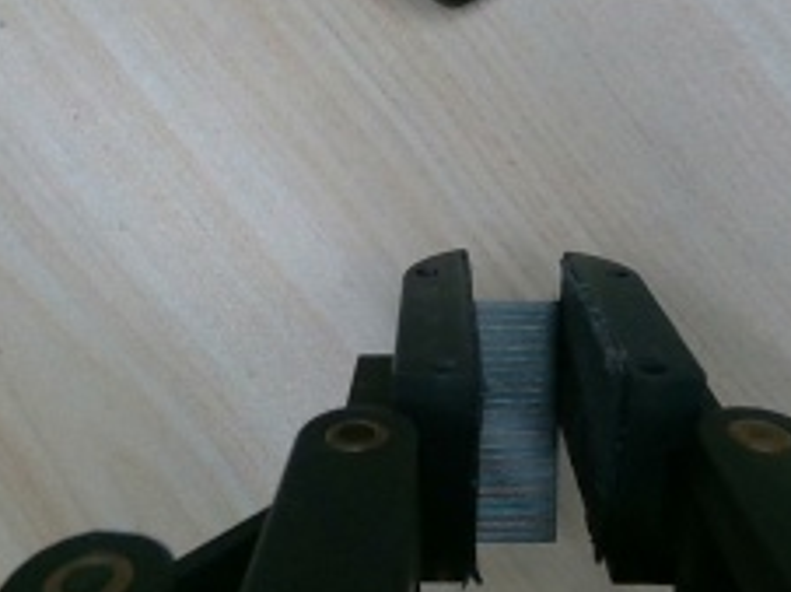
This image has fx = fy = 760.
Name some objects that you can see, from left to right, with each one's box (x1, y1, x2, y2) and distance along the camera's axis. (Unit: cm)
- black plastic object: [392, 252, 483, 581], 9.4 cm
- black plastic object: [556, 252, 718, 581], 9.1 cm

